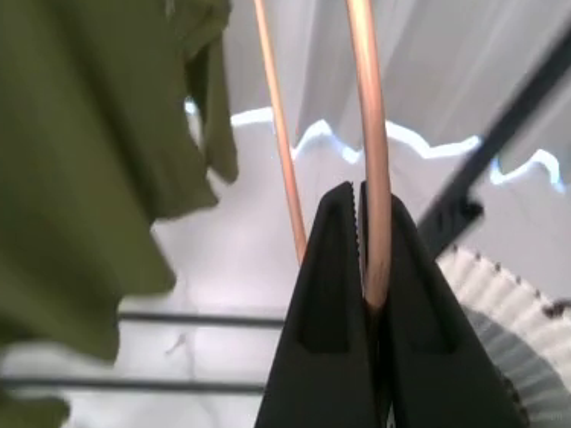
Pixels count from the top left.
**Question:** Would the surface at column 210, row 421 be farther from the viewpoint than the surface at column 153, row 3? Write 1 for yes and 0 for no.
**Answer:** 1

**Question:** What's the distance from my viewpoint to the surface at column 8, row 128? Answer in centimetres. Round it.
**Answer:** 33

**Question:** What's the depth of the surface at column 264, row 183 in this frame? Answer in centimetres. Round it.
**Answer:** 128

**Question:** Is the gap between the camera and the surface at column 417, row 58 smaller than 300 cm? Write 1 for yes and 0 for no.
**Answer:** 1

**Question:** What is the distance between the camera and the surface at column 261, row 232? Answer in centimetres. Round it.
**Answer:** 121

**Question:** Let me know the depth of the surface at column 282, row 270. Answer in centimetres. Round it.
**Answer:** 116

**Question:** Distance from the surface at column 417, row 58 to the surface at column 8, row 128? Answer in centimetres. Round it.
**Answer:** 92

